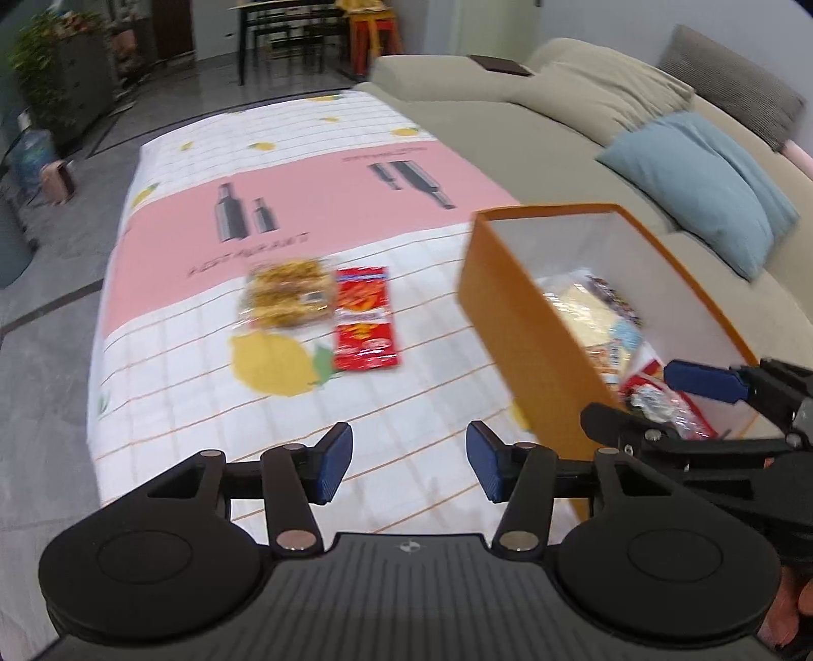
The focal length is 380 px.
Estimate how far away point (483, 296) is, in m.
0.354
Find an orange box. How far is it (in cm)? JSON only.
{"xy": [514, 306], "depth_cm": 30.7}
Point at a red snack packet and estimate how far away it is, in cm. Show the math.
Pixel: (365, 345)
Endpoints: (334, 318), (391, 318)
Size in pixels = 391 - 334 = 57 px
Physical size ≈ 5.7 cm
Depth = focal length * physical size / size in pixels = 380 * 5.7 / 57 = 38.0 cm
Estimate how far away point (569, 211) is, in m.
0.376
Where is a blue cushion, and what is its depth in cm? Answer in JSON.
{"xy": [670, 157], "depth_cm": 58.1}
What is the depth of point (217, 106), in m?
2.047
